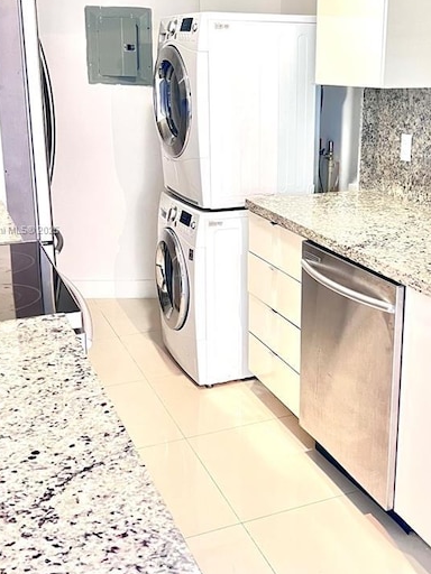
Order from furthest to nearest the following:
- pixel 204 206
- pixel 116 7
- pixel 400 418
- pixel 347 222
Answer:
pixel 116 7 > pixel 204 206 > pixel 347 222 > pixel 400 418

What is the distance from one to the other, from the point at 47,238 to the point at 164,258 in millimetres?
569

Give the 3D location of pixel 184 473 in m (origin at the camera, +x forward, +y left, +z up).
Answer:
(2.60, 0.11, -0.70)

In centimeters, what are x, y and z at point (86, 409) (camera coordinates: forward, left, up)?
(114, 21, -20)

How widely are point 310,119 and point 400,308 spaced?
53.9 inches

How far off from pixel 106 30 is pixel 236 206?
1.74 metres

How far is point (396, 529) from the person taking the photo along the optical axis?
2.24 metres

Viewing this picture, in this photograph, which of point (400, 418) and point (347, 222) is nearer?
point (400, 418)

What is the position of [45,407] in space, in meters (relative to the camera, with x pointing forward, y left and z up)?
(1.15, 0.28, -0.20)

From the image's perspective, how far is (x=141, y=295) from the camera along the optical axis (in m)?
4.49

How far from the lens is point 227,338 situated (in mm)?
3177

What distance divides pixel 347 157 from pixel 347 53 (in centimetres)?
67

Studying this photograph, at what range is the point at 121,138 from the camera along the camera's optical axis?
4215 mm

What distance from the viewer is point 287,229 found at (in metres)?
2.59

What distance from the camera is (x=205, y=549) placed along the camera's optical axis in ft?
7.24

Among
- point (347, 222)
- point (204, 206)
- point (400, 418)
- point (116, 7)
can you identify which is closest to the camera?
point (400, 418)

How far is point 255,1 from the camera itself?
3.67m

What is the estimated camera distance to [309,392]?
257cm

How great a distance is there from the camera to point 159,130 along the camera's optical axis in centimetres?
329

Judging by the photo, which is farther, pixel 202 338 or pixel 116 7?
pixel 116 7

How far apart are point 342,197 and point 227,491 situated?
1330 mm

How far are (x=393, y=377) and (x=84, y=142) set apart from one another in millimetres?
2824
